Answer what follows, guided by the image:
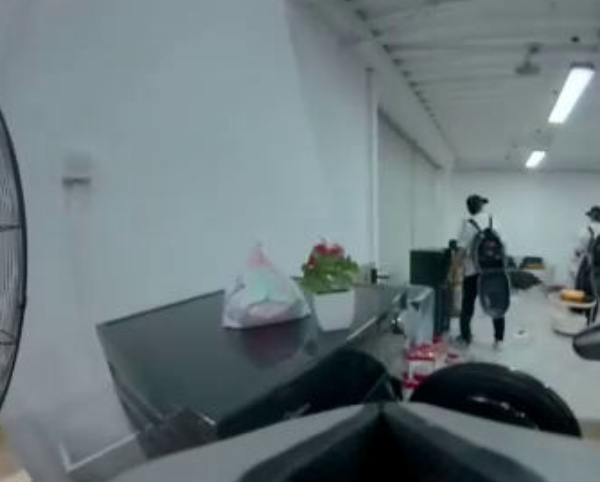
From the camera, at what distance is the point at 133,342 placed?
1.440 feet

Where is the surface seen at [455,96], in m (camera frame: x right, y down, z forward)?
(1.672, -1.720, 2.588)

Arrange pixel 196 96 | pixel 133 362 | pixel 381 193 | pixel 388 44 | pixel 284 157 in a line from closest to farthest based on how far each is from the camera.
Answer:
pixel 133 362
pixel 196 96
pixel 284 157
pixel 388 44
pixel 381 193

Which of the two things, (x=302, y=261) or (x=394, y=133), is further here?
(x=394, y=133)

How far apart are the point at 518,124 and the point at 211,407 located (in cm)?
432.6

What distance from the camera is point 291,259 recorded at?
144.0 cm

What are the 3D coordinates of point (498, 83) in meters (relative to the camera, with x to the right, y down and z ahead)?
(1.884, -1.678, 2.079)

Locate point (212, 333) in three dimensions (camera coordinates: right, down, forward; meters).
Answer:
(-0.160, 0.161, 0.472)

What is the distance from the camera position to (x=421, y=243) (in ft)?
12.482

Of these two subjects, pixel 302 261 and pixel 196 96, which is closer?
pixel 196 96

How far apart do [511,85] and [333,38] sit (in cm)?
192.1

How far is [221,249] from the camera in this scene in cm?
111.9

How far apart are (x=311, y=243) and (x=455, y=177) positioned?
4540 millimetres

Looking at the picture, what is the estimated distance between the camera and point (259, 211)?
1270 mm

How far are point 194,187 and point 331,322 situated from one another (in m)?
0.811

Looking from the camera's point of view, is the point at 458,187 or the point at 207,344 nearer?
the point at 207,344

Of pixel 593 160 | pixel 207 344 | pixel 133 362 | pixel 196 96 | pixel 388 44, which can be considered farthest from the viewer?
pixel 593 160

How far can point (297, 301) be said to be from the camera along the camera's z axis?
48.1cm

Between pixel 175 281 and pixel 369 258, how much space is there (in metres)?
1.559

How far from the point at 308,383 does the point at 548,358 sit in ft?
9.011

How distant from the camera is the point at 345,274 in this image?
1.456ft

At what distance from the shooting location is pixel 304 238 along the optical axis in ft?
4.972

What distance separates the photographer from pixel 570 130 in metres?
2.428
